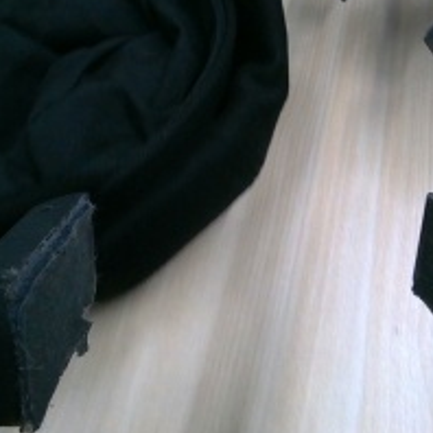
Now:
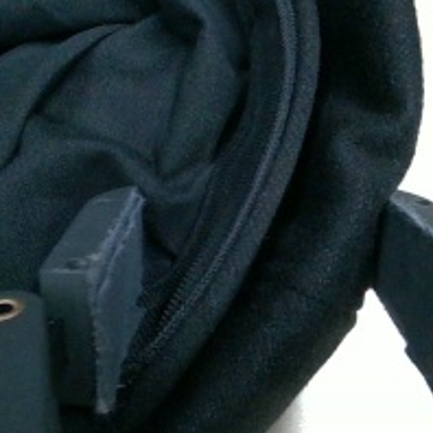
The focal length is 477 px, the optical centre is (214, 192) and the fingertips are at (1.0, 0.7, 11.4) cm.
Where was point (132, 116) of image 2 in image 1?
[139, 80]
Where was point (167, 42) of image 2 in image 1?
[162, 44]
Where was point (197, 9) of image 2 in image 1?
[178, 23]
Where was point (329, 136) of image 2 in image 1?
[239, 77]
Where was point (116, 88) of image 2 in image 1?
[132, 66]
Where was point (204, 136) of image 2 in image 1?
[178, 90]
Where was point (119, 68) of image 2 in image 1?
[134, 56]
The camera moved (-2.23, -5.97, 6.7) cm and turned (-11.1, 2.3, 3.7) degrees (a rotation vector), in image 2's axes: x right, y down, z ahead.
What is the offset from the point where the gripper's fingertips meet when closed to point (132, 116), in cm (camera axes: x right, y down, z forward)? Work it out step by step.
In image 1: (139, 80)
Lens distortion: small
With the camera's turn undone = (139, 80) rotated by (11.1, -2.3, -3.7) degrees = (103, -18)
Parallax in y = -18 - 116 = -134 px
Pixels from centre = -18 - 192 = -210 px
Depth = (focal length * move down - pixels from centre * move ahead) / parallax = (477 * (-5.97) - (-210) * 6.7) / (-134) = (-2847.69 - (-1407)) / (-134) = -1440.69 / (-134) = 10.8 cm
Right of the camera = (x - centre x) * depth / focal length = (132 - 214) * 10.8 / 477 = -1.9 cm
Down from the camera = (y - centre y) * depth / focal length = (116 - 192) * 10.8 / 477 = -1.7 cm
From the fingertips = (right, down, depth) - fingertips = (-1.9, -1.7, 10.8) - (1.0, 0.7, 11.4) = (-2.9, -2.4, -0.6) cm
Between the fingers? no
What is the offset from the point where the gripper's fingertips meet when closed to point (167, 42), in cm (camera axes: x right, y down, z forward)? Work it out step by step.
In image 1: (162, 44)
Lens distortion: small
With the camera's turn undone = (162, 44) rotated by (11.1, -2.3, -3.7) degrees = (124, -62)
Parallax in y = -62 - 42 = -104 px
Pixels from centre = -62 - 192 = -254 px
Depth = (focal length * move down - pixels from centre * move ahead) / parallax = (477 * (-5.97) - (-254) * 6.7) / (-104) = (-2847.69 - (-1701.8)) / (-104) = -1145.89 / (-104) = 11.0 cm
Right of the camera = (x - centre x) * depth / focal length = (167 - 214) * 11.0 / 477 = -1.1 cm
Down from the camera = (y - centre y) * depth / focal length = (42 - 192) * 11.0 / 477 = -3.5 cm
From the fingertips = (right, down, depth) - fingertips = (-1.1, -3.5, 11.0) - (1.0, 0.7, 11.4) = (-2.1, -4.2, -0.4) cm
Between the fingers? no
